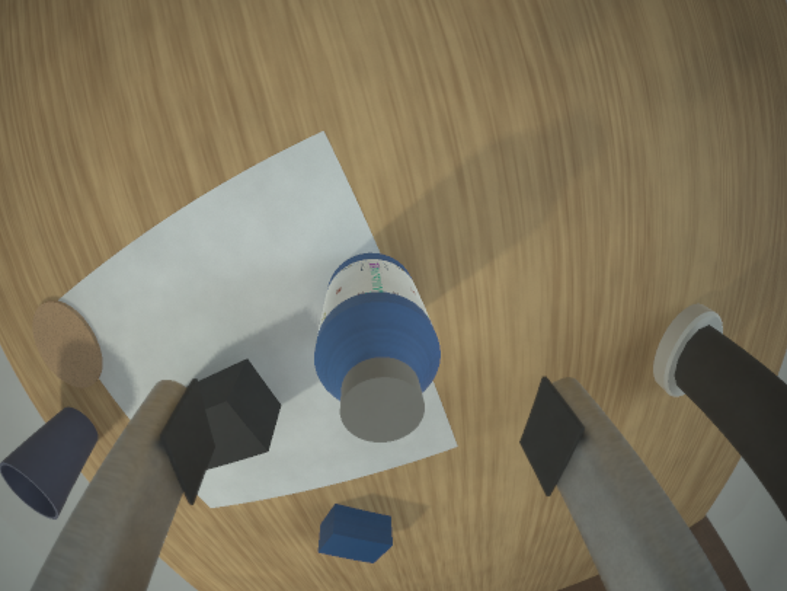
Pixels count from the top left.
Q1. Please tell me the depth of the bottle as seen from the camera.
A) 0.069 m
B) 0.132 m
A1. B) 0.132 m

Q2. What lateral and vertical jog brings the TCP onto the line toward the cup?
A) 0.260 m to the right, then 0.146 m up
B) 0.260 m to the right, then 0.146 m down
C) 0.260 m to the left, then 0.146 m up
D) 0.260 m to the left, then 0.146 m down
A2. D) 0.260 m to the left, then 0.146 m down

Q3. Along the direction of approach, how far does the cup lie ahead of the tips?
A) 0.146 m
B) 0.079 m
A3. B) 0.079 m

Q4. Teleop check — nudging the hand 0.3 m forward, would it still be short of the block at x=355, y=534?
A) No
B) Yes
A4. A) No

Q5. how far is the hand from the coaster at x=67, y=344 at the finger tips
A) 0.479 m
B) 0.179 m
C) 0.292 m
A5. C) 0.292 m

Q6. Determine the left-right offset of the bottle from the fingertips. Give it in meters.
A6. 0.004 m to the right

